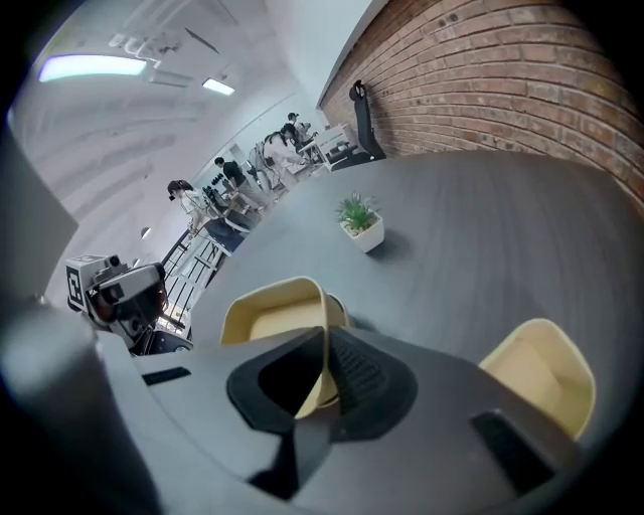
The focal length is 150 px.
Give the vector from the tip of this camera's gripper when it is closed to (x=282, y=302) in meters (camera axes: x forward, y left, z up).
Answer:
(0.067, 0.048, -0.006)

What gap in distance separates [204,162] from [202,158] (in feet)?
0.483

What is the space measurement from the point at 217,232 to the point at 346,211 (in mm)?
2119

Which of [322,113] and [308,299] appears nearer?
[308,299]

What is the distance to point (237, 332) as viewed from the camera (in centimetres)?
17.0

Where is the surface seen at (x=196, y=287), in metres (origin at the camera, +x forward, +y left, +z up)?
(1.785, 1.931, -0.498)

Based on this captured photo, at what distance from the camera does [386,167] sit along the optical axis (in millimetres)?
389

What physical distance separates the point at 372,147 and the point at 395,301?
5.054 feet

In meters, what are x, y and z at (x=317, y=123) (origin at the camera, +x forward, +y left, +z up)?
(3.459, 0.297, 3.652)

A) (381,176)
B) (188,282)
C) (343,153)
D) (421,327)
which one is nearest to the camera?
(421,327)

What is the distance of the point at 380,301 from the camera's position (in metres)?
0.179

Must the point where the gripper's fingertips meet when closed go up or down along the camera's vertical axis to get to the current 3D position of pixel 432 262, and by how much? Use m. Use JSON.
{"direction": "up", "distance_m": 0.042}

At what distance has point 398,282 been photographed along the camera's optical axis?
18.2 centimetres

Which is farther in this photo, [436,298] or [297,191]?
[297,191]

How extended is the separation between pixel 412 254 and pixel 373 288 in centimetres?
7.1

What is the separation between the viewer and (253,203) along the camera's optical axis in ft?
14.085

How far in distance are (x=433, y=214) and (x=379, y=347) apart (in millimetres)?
235

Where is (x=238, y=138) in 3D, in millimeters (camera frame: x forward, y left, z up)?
(3415, 2612, 3380)

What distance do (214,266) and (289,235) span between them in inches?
135.13

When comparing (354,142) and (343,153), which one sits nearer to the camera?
(343,153)

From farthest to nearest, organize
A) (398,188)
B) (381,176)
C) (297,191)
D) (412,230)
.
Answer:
1. (297,191)
2. (381,176)
3. (398,188)
4. (412,230)

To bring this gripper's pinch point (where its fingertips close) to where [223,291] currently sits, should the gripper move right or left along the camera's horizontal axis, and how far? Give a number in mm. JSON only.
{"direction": "left", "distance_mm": 322}

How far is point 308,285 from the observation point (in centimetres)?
14.8

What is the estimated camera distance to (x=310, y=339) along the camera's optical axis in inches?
3.53

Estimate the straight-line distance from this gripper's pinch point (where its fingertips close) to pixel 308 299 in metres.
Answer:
0.058

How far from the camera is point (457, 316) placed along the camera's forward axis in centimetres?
12.3

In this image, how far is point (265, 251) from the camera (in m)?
0.426
